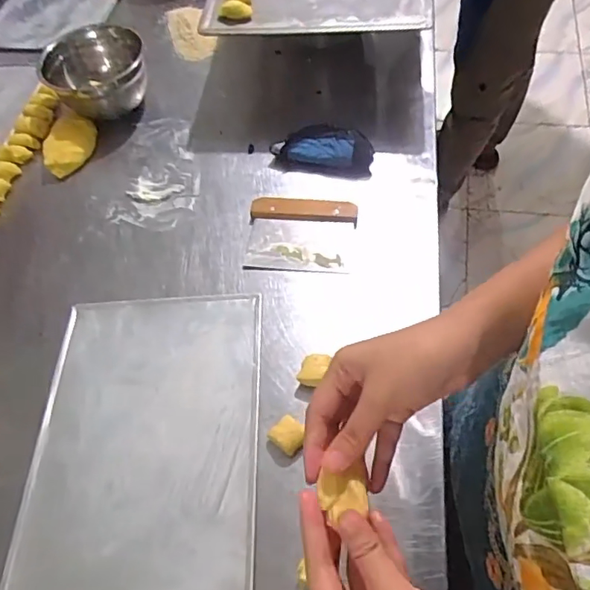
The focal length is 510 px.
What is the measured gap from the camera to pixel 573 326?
22.4cm

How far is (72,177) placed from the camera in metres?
0.792

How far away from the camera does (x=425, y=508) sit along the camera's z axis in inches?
20.02

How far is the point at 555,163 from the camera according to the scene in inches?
64.36

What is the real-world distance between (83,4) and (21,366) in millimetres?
801

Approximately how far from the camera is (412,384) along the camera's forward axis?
32.4 centimetres

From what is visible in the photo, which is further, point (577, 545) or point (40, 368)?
point (40, 368)

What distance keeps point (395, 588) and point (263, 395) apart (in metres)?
0.324

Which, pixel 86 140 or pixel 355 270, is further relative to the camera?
pixel 86 140

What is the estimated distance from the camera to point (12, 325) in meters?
0.687

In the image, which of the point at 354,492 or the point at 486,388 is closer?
the point at 354,492

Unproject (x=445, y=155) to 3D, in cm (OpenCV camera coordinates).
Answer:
(40.5, -37.5, 137.3)

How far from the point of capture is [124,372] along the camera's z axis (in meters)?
0.621

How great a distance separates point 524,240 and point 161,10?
118.5cm

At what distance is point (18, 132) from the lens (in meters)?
0.842

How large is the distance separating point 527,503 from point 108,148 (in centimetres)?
78.9

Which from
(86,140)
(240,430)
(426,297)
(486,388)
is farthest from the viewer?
(86,140)

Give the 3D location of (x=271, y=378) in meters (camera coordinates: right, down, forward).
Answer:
(-0.027, 0.098, 0.596)

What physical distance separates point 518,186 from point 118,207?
1.313m

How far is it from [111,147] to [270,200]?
0.987ft

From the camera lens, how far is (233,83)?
33.96 inches

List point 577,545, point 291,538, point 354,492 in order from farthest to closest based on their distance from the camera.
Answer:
point 291,538 > point 354,492 > point 577,545

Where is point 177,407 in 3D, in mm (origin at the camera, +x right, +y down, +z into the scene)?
(-136, 130, 591)
